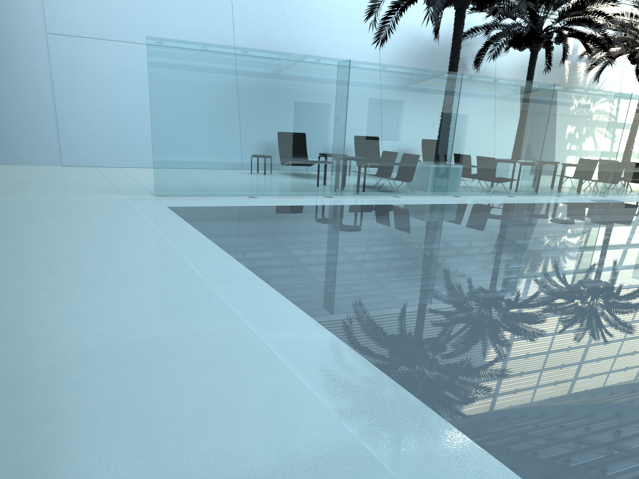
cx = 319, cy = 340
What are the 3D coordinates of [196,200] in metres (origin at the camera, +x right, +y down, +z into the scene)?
(-2.27, -2.60, 10.09)

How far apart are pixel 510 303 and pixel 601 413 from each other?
2106 mm

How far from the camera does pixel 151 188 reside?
11.2m

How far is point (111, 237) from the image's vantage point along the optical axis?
6.63 meters

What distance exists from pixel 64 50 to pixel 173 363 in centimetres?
1448

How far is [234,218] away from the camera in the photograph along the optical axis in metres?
8.63

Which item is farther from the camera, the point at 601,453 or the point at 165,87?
the point at 165,87

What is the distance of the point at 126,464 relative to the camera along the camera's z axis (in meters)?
2.36

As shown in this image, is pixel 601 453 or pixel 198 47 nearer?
pixel 601 453

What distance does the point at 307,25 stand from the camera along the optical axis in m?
16.9

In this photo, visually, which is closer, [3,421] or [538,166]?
[3,421]

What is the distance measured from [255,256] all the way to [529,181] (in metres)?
10.3

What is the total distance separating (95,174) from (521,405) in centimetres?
1260

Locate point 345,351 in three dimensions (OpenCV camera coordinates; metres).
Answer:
(0.18, 0.07, 3.78)

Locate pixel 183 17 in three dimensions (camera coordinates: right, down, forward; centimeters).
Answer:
(-382, -911, 1531)

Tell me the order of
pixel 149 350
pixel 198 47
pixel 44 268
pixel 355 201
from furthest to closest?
pixel 355 201, pixel 198 47, pixel 44 268, pixel 149 350

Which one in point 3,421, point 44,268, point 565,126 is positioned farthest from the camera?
point 565,126

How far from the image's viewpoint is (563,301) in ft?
17.2

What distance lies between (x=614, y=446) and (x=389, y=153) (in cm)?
1027

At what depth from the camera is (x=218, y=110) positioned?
1012 cm

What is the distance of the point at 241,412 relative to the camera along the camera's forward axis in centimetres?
283

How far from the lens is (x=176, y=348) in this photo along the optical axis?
3567mm

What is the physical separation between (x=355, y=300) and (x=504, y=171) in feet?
33.9
